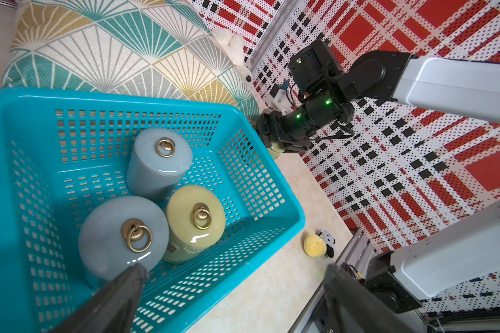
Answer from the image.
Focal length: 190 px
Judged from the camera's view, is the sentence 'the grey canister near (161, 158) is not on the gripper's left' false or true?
False
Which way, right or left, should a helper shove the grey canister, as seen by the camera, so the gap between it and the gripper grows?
Left
